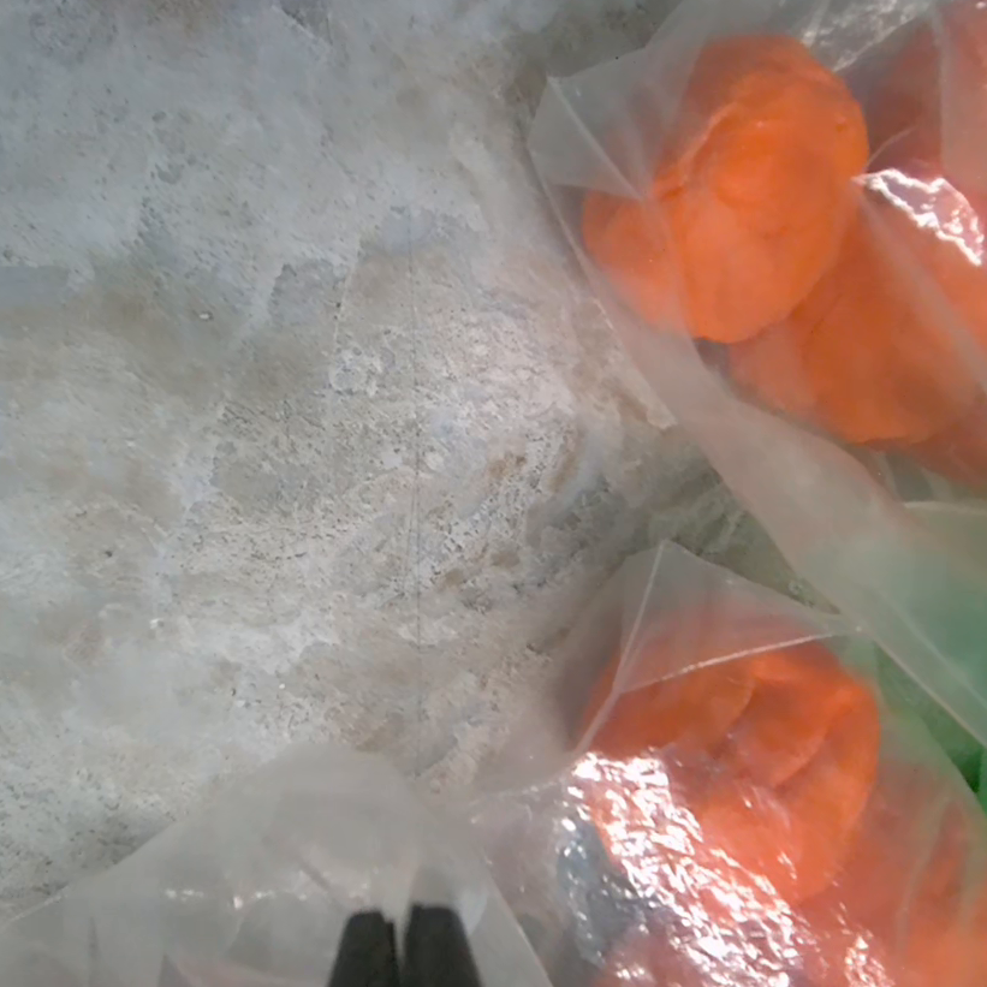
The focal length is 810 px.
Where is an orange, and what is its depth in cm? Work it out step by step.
Position in the image: (718, 251)
Opposite edges: (667, 137), (828, 266)
Size in the image = √((828 - 667)² + (266 - 137)²) = 206 px
Physical size ≈ 4.8 cm
Depth = focal length · physical size / size in the image = 810 · 4.8 / 206 = 18.9 cm
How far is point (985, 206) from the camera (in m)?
0.187
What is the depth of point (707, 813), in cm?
18.9
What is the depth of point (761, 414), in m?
0.218
